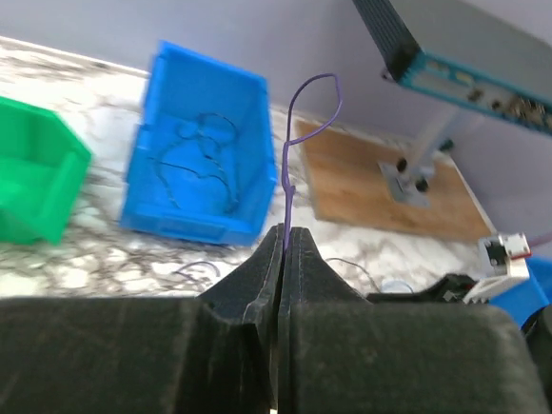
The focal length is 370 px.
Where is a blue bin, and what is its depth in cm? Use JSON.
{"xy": [202, 173], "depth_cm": 51.5}
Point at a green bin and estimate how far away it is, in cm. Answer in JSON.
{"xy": [45, 161], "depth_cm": 40.7}
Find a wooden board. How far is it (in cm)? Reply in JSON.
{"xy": [347, 186], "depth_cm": 64.9}
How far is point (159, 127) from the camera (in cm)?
52.5
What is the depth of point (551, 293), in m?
0.66
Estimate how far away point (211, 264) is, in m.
0.44
